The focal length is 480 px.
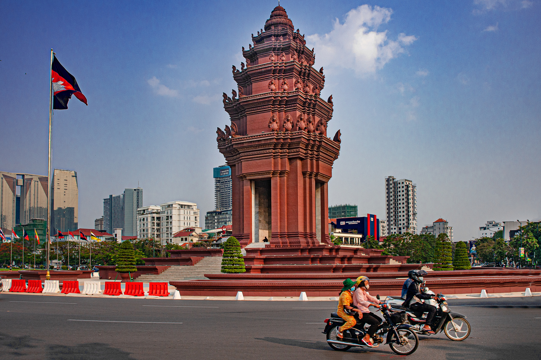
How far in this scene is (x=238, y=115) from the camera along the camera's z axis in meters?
47.1

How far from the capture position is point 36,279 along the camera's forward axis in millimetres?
32562

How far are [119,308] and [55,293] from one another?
38.5ft

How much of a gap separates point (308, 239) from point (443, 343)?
101 ft

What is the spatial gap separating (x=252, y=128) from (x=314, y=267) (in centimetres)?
1728

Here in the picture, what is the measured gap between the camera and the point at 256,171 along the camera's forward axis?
142 ft

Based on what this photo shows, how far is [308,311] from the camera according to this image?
18578 millimetres

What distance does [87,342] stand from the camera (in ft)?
38.8

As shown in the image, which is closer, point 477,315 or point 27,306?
point 477,315

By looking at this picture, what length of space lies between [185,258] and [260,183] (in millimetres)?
10903

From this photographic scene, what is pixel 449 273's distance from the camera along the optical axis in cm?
2973

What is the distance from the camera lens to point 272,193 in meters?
42.9

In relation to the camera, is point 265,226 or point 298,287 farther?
point 265,226

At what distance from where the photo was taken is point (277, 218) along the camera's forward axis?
4234cm

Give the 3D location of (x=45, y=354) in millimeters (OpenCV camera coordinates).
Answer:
(-4939, 3830, 10562)

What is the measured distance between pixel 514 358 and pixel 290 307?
1139 centimetres

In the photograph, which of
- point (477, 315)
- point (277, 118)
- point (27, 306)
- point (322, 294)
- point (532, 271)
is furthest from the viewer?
point (277, 118)

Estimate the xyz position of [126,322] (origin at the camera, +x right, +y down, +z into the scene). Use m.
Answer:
(-4.59, 4.55, 15.41)

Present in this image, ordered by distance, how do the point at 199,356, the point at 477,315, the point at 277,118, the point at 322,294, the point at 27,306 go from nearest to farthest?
the point at 199,356 < the point at 477,315 < the point at 27,306 < the point at 322,294 < the point at 277,118

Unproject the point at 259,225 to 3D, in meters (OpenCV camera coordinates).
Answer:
(-1.06, 4.27, 44.84)

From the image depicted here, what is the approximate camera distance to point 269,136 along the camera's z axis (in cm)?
4241

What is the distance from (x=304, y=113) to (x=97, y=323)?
33.3 metres

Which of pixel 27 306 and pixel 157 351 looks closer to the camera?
pixel 157 351
